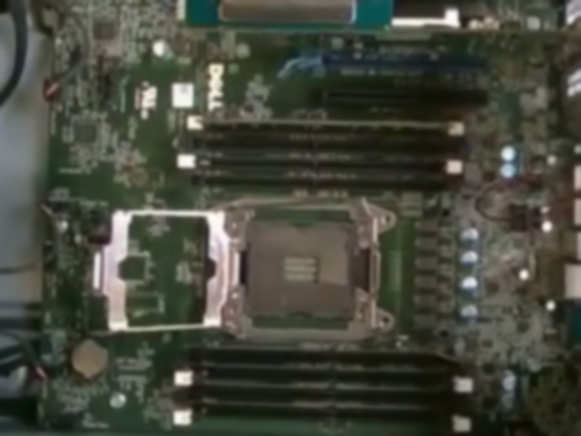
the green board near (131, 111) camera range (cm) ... 40.0
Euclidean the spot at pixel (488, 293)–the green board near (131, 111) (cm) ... 22.3
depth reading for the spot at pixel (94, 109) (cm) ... 40.3
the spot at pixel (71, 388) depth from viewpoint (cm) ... 40.7
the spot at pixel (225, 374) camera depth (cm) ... 39.4
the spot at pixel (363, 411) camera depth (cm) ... 39.1
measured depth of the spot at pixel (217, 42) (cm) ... 39.5
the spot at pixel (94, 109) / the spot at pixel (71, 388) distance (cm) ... 15.5
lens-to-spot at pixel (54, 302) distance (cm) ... 40.7
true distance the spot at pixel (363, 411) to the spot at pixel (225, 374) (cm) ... 7.7
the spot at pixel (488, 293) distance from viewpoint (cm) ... 38.4
